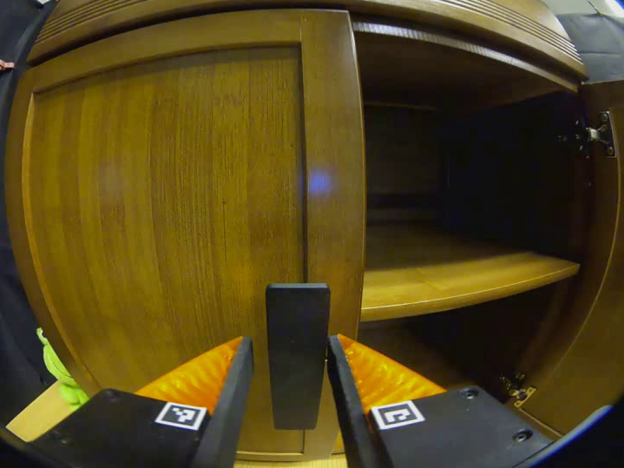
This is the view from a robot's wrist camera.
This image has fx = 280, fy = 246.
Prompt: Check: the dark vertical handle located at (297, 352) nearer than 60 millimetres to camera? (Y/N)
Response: N.

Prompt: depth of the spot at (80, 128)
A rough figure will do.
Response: Approximately 125 millimetres.

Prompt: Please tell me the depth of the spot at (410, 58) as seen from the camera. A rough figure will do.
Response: Approximately 191 millimetres.

